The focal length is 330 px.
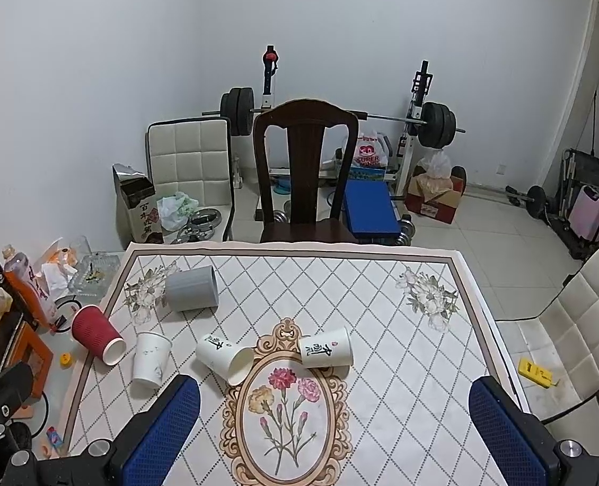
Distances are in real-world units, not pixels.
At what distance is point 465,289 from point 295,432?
527mm

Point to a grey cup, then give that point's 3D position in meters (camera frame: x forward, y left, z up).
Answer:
(191, 288), at (0.613, 0.212, -0.085)

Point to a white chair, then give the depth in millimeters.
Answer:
(596, 321), 726 millimeters

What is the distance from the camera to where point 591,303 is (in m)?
0.759

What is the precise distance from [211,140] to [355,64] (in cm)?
126.8

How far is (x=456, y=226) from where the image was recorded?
2.210 metres

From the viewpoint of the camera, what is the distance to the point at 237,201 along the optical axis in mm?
2297

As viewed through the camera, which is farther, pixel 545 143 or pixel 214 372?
pixel 545 143

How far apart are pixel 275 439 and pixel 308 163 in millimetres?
1085

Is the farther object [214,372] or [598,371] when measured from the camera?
[598,371]

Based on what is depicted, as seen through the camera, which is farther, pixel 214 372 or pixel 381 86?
pixel 381 86

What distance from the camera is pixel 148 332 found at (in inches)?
20.70

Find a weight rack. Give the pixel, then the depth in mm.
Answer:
(403, 156), 2225 mm

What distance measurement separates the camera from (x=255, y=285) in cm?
71.6

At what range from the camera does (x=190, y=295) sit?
614mm

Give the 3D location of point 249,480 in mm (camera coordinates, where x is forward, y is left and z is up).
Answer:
(394, 86, -353)

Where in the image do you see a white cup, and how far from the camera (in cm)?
(152,360), 50.1 cm

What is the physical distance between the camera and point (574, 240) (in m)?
2.087

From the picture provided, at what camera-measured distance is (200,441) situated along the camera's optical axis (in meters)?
0.441

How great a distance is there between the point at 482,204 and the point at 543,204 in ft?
2.089

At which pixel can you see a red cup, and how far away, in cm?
(98, 334), 51.9 cm

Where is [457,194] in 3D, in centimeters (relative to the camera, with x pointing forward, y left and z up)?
(209.5, -109.1, 36.7)
